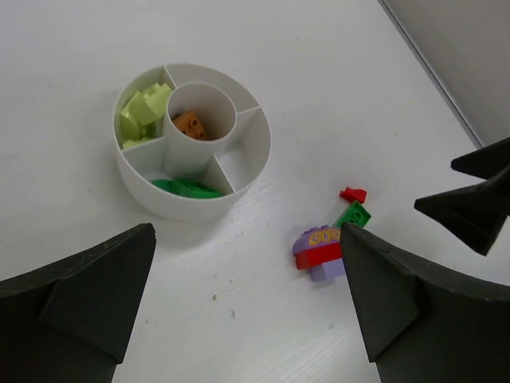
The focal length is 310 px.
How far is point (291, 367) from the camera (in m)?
0.33
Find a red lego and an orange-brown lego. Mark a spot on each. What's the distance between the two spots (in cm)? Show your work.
Red lego: at (351, 195), depth ≈ 42.9 cm
Orange-brown lego: at (186, 123), depth ≈ 29.4 cm
Offset in the image plane ≈ 20.8 cm
Depth offset = 42.9 - 29.4 = 13.5 cm
Total distance = √(offset in the image plane² + depth offset²) = √(20.8² + 13.5²) = 24.8 cm
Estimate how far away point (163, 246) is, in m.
0.34
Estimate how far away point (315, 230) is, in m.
0.37
